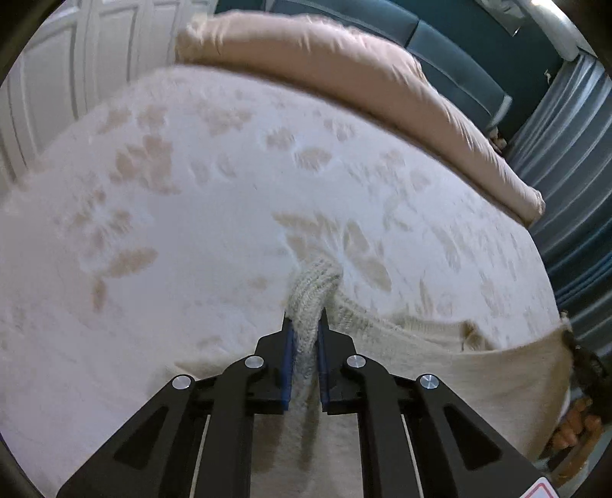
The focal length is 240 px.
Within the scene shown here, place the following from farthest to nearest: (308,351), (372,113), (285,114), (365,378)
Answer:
(372,113) > (285,114) > (308,351) > (365,378)

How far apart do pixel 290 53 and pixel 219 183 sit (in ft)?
1.644

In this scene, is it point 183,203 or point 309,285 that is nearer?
point 309,285

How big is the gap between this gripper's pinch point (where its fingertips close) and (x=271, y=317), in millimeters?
77

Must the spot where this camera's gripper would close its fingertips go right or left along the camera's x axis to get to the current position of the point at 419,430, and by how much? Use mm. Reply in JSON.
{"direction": "right", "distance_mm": 33}

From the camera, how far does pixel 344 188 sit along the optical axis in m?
0.336

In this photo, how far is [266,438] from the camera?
0.129m

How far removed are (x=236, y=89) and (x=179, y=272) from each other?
43.6 centimetres

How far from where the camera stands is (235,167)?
275 millimetres

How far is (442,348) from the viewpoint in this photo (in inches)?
9.04

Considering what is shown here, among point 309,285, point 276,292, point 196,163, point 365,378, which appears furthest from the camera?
point 196,163

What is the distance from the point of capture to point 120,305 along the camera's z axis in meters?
0.146

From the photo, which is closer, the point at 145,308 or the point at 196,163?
the point at 145,308

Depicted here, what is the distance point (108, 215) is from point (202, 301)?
14.0cm

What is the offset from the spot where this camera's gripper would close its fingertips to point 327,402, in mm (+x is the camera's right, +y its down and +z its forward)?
(6, 10, -68)

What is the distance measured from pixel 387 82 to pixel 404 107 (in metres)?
0.093

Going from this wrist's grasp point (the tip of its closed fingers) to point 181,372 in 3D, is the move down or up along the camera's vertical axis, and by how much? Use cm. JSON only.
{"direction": "down", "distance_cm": 5.3}

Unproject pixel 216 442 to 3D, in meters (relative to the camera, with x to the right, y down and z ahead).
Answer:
(-0.022, 0.045, 0.040)

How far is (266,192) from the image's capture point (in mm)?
274

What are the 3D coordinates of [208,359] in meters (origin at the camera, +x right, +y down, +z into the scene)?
(-0.076, 0.080, 0.159)

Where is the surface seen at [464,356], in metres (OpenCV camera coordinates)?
(0.187, 0.121, 0.218)

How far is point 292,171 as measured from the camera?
31.3 cm

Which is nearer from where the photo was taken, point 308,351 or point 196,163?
point 308,351

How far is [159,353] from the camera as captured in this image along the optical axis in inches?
5.67

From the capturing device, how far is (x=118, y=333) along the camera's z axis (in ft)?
0.441

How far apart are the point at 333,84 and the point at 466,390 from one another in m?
0.720

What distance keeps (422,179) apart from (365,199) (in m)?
0.244
